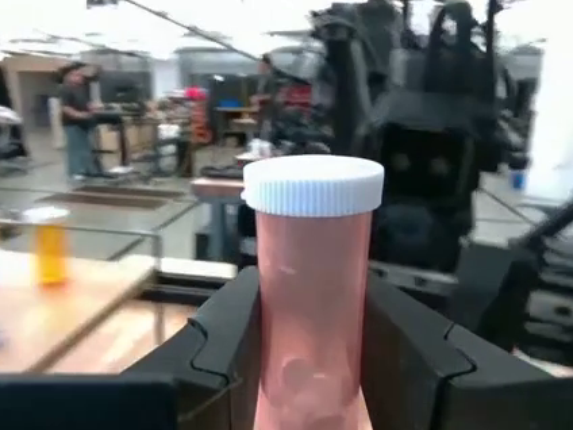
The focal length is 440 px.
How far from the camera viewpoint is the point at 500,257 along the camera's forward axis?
8.02 inches

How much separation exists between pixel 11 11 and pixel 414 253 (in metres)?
5.96

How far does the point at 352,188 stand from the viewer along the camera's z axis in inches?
3.13

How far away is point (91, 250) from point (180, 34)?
3.03m

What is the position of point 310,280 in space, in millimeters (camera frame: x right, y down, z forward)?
(4, 12, 83)

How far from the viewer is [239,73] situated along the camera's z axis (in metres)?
5.24

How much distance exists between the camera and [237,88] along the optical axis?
17.282 ft

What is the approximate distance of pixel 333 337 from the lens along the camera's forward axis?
0.284 feet

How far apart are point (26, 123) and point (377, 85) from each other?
18.271 ft

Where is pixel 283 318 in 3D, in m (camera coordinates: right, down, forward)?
(-0.001, 0.020, 0.086)

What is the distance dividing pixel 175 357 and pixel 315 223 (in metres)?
0.03

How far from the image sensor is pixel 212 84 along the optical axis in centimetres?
522.2

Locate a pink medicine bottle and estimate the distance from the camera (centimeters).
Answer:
(310,303), 8.4 centimeters

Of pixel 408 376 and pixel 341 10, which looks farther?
pixel 341 10

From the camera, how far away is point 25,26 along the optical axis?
15.747ft

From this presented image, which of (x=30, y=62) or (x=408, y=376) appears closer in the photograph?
(x=408, y=376)

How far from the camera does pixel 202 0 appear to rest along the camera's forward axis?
5.00 meters
